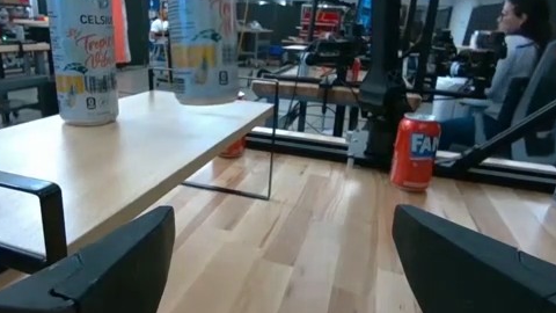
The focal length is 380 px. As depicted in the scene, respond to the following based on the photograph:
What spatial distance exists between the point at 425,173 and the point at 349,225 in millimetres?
207

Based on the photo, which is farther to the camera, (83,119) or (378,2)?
(378,2)

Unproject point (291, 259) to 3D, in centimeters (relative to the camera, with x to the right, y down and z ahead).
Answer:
(1.5, 11.8, 43.3)

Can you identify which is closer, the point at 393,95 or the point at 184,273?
the point at 184,273

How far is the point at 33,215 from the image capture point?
0.193m

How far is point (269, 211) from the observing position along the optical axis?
1.768 feet

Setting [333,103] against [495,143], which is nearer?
[495,143]

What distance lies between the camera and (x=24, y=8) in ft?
12.732

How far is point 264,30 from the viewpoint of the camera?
3.959m

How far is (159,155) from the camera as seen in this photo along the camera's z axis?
29.9 cm

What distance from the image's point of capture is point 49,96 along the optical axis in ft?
10.284

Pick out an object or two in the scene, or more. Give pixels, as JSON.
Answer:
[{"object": "person", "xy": [517, 27]}]

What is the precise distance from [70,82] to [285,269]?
28.9 cm

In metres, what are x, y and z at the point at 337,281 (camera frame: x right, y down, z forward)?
(0.062, 0.132, 0.400)

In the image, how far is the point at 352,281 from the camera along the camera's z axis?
15.84 inches

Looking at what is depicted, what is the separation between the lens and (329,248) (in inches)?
18.03

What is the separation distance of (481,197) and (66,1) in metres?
0.648

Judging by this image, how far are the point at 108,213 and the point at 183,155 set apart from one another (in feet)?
0.344
